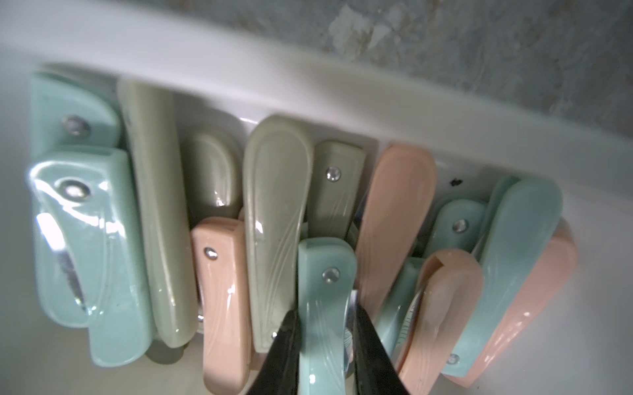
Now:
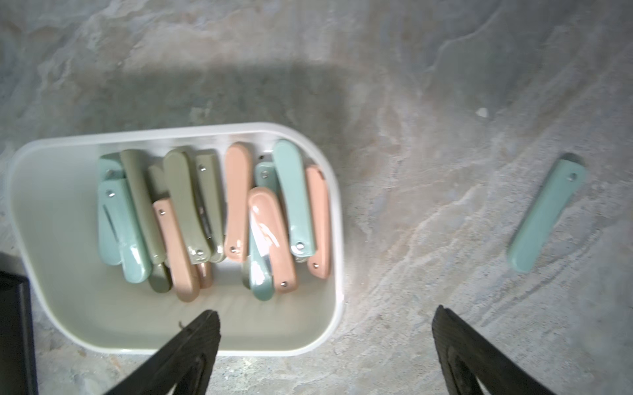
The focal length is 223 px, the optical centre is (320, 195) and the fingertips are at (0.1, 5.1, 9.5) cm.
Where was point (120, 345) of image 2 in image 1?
out of view
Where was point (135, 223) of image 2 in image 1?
[138, 262]
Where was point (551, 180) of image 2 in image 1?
out of view
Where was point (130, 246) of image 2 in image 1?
[115, 307]
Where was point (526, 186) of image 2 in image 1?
out of view
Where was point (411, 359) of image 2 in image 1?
out of view
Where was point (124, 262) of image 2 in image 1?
[94, 331]
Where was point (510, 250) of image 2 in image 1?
out of view
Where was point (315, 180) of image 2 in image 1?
[549, 262]
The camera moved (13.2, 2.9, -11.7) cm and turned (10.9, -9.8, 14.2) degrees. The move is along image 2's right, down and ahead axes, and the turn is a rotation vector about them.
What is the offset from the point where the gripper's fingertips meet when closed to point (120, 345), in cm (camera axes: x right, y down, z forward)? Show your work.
Same point in image 1: out of view, so can't triangulate
Depth by eye ≈ 17.4 cm
Right of the camera ≈ -15.7 cm
Down from the camera ≈ 11.0 cm
From the fingertips = (right, down, depth) - fingertips = (-15.7, 11.0, 17.4) - (0.1, 5.1, 9.5) = (-15.8, 5.9, 7.9) cm
Between the fingers? no
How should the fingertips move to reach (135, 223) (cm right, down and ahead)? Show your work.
Same point in image 1: (138, 262)
Lens distortion: small
With the camera's turn undone = (138, 262) rotated by (-10.9, 9.8, -14.2) degrees = (206, 339)
Shift in y = 339 - 223 = 116 px
Pixels from centre = 339 - 195 = 144 px
Depth = (focal length × move down - pixels from centre × move ahead) / shift = (223 × 2.9 - 144 × (-11.7)) / 116 = (646.7 - (-1684.8)) / 116 = 2331.5 / 116 = 20.1 cm
Right of the camera ≈ -16.8 cm
Down from the camera ≈ 2.4 cm
From the fingertips = (right, down, depth) - fingertips = (-16.8, 2.4, 20.1) - (0.1, 5.1, 9.5) = (-16.9, -2.7, 10.6) cm
Between the fingers? no
